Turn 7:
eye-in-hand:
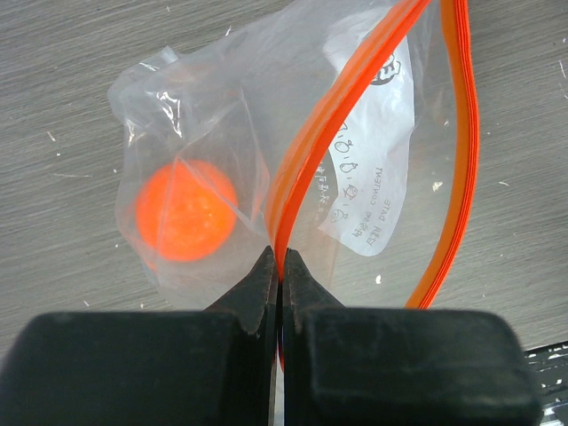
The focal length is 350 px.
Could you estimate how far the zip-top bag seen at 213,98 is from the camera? roughly 321 millimeters
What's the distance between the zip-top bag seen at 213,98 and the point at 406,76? roughly 178 millimeters
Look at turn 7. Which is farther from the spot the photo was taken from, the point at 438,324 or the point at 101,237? the point at 101,237
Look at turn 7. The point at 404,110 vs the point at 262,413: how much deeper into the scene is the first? roughly 244 millimeters
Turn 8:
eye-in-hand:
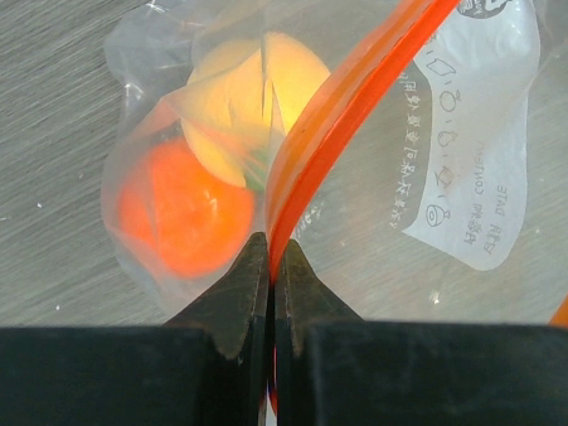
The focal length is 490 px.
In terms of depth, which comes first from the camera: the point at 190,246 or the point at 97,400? the point at 97,400
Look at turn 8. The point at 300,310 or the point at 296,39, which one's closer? the point at 300,310
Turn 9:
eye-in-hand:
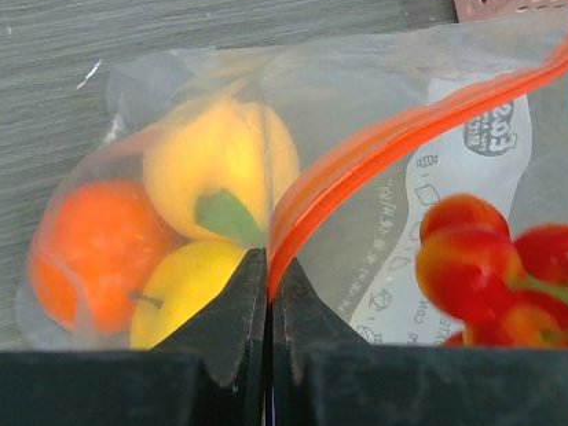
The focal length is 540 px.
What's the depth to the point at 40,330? roughly 312 millimeters
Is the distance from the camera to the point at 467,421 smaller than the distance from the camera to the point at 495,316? yes
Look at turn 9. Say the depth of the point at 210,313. roughly 101 millimeters
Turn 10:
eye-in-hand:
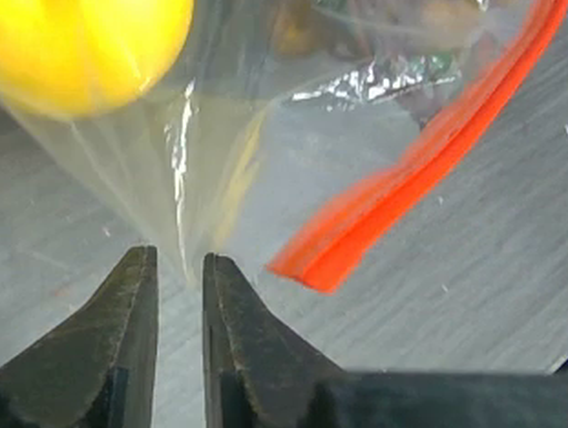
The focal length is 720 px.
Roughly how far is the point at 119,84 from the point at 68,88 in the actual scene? roughly 15 millimeters
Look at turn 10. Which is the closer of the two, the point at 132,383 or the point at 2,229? the point at 132,383
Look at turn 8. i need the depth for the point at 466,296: roughly 331 millimeters
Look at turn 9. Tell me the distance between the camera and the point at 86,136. roughly 334 millimeters
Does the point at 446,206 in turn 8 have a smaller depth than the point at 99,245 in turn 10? no
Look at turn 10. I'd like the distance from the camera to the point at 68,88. roughly 197 millimeters
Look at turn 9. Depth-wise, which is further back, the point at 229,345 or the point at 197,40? the point at 197,40
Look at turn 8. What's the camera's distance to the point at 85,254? roughly 340 millimeters
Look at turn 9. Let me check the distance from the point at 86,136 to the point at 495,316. roughly 283 millimeters
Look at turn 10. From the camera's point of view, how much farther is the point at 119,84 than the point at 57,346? roughly 107 millimeters
